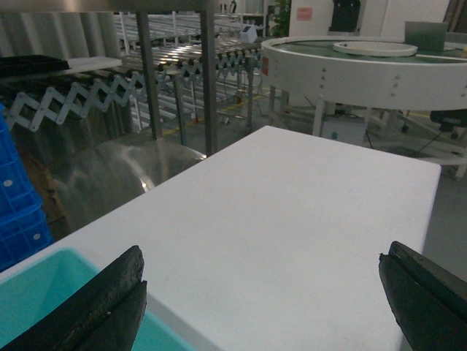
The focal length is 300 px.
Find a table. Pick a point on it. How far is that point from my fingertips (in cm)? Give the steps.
Where the fingertips would meet: pixel (266, 250), depth ~ 10.0 cm
Table: pixel (292, 212), depth ~ 56.2 cm
Ahead = object depth - fingertip depth = 56.2 - 10.0 = 46.2 cm
Right of the fingertips ~ 8.9 cm
Down from the fingertips ~ 3.3 cm
Total distance = sqrt(ahead**2 + right**2 + down**2) = sqrt(46.2**2 + 8.9**2 + 3.3**2) = 47.2 cm
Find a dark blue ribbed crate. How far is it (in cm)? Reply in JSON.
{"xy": [19, 212], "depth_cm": 47.7}
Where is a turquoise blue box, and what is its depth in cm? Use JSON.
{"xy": [40, 292], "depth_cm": 31.4}
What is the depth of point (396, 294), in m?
0.096
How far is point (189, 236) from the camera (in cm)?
49.8
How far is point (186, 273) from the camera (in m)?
0.425
